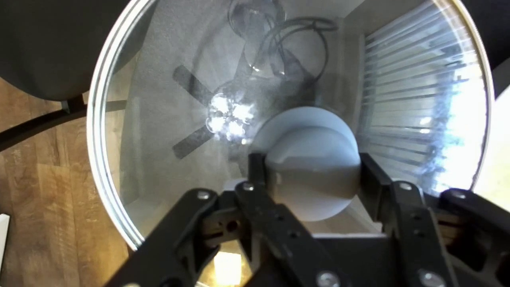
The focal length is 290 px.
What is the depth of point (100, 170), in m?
0.199
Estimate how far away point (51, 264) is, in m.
1.442
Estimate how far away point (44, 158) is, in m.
1.270
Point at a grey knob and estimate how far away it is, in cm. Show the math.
Position in the image: (311, 195)
Endpoints: (291, 109), (331, 217)
Apparent span = sqrt((331 - 291)^2 + (217 - 109)^2) = 115 px
True span: about 6.4 cm
Distance = focal length * true span / apparent span = 290 * 6.4 / 115 = 16.1 cm
